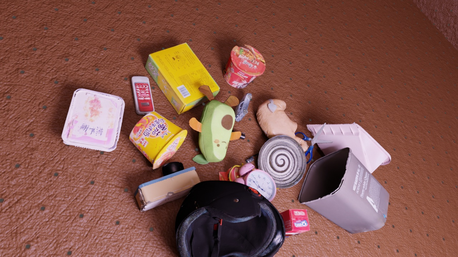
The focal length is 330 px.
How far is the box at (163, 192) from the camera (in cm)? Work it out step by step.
Endpoints: (136, 200), (198, 176)
Physical span ~ 18.2 cm
Apparent span = sqrt((198 - 136)**2 + (200 - 176)**2) = 66 px
Distance = focal length * physical span / apparent span = 330 * 18.2 / 66 = 91.0 cm
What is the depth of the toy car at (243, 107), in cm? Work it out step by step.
Endpoints: (252, 95), (235, 119)
Physical span ~ 10.4 cm
Apparent span = sqrt((252 - 235)**2 + (119 - 95)**2) = 29 px
Distance = focal length * physical span / apparent span = 330 * 10.4 / 29 = 118.3 cm
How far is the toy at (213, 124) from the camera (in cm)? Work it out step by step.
Endpoints: (205, 84), (205, 164)
Physical span ~ 24.9 cm
Apparent span = 164 - 84 = 80 px
Distance = focal length * physical span / apparent span = 330 * 24.9 / 80 = 102.7 cm
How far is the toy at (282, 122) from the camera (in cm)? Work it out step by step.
Endpoints: (276, 98), (305, 151)
Physical span ~ 21.4 cm
Apparent span = sqrt((305 - 276)**2 + (151 - 98)**2) = 60 px
Distance = focal length * physical span / apparent span = 330 * 21.4 / 60 = 117.7 cm
